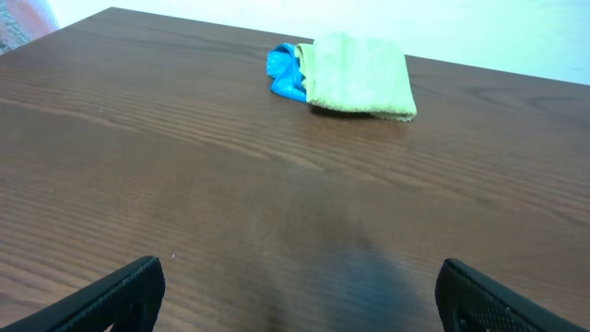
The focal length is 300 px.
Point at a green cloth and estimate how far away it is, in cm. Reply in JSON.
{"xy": [353, 69], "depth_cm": 38.1}
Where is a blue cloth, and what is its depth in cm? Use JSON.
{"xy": [288, 88], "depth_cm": 41.4}
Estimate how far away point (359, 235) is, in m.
0.270
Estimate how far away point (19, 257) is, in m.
0.234
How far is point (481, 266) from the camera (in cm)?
25.6
